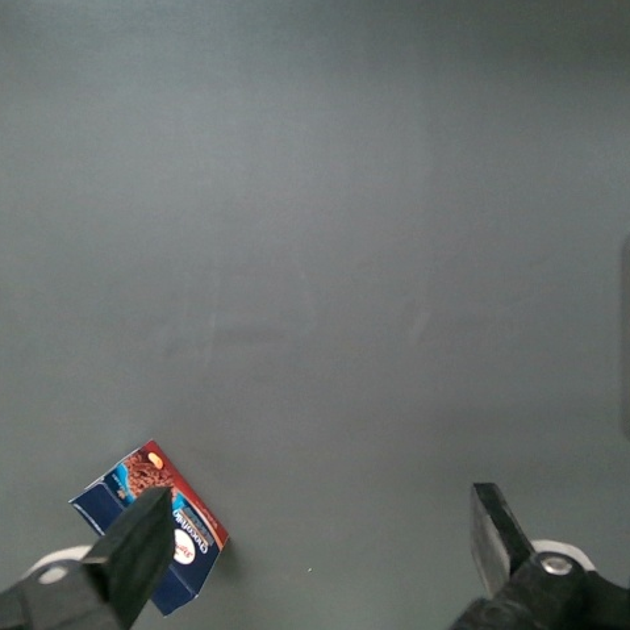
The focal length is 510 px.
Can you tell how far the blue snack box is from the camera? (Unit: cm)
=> Roughly 58.6 centimeters.
